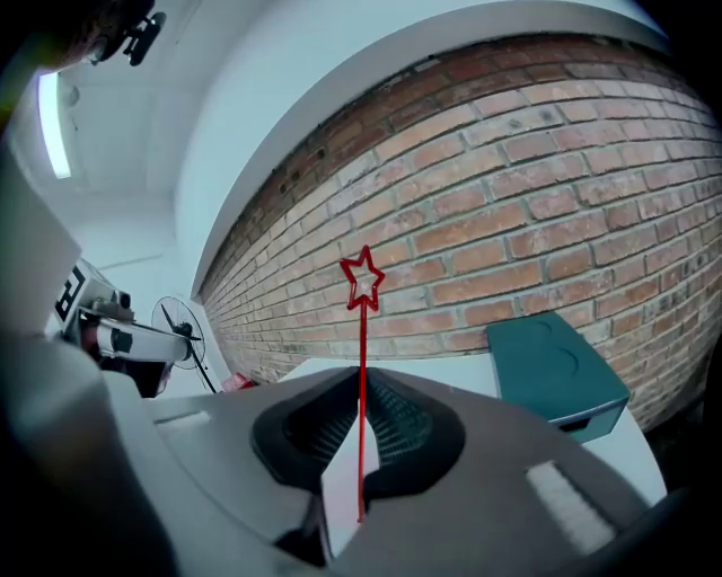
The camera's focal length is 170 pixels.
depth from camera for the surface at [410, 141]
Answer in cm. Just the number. 30.1
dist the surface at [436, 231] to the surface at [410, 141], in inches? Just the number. 8.4
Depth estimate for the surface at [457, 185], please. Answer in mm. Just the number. 283
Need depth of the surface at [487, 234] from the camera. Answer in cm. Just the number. 27.9
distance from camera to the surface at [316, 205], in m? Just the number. 0.464
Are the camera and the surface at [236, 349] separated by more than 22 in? yes
